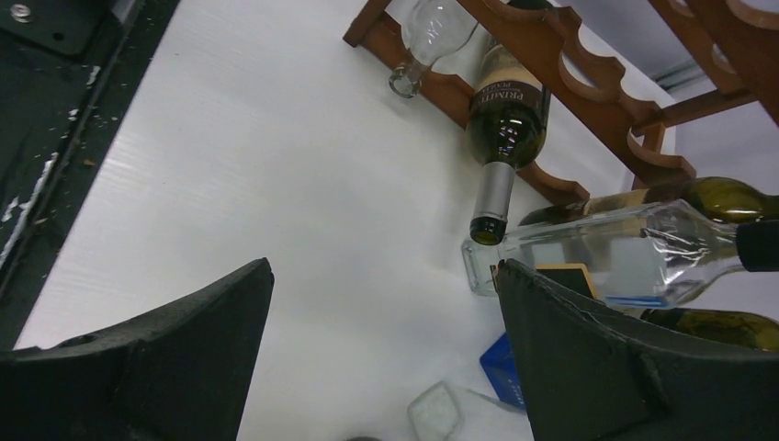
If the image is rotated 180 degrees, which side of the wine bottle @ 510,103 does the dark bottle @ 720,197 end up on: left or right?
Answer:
left
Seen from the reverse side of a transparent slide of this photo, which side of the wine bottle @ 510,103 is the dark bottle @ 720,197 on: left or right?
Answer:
left
